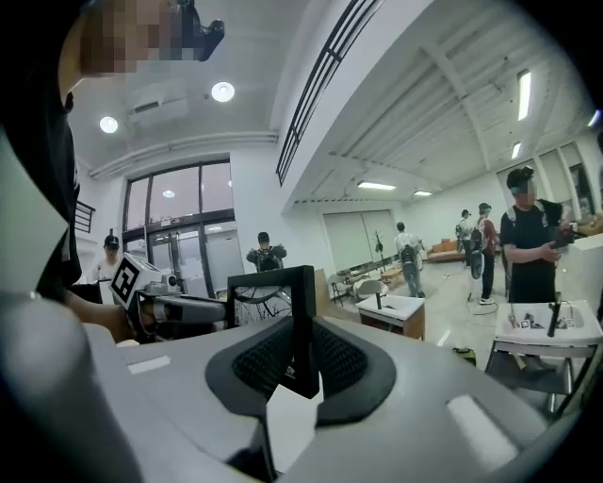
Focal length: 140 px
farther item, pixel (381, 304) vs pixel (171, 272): Pixel (171, 272).
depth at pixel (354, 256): 4.5 m.
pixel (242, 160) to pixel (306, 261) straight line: 3.4 m.
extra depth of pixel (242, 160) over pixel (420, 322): 2.6 m.
